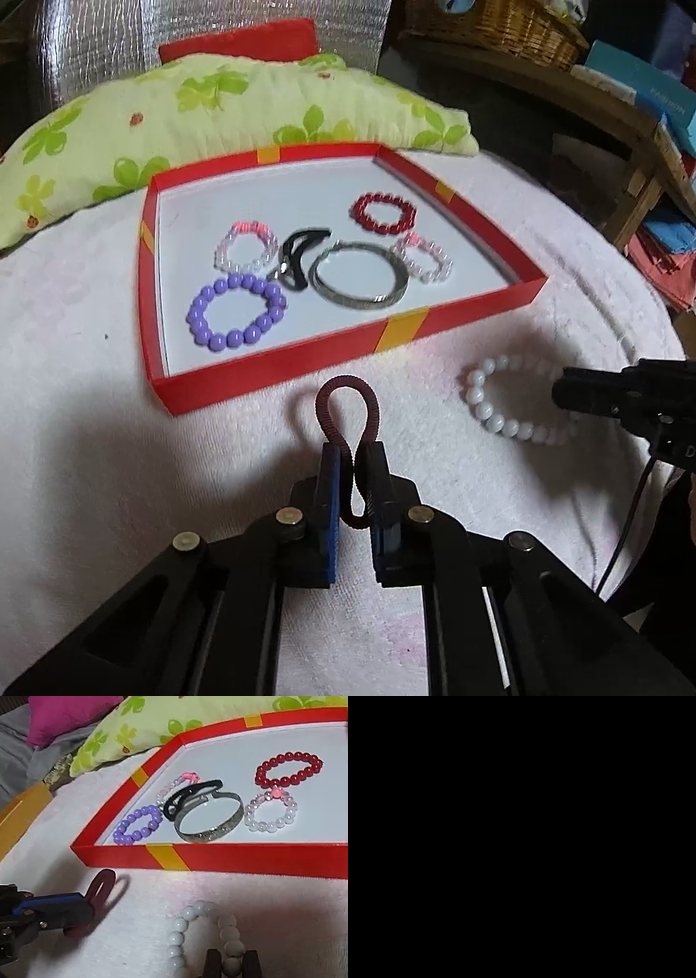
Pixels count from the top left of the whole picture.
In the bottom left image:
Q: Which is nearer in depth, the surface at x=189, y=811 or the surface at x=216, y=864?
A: the surface at x=216, y=864
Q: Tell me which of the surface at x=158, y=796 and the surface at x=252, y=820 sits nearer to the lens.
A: the surface at x=252, y=820
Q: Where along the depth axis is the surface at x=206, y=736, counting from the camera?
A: about 40.2 cm
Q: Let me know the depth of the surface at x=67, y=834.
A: about 39.3 cm
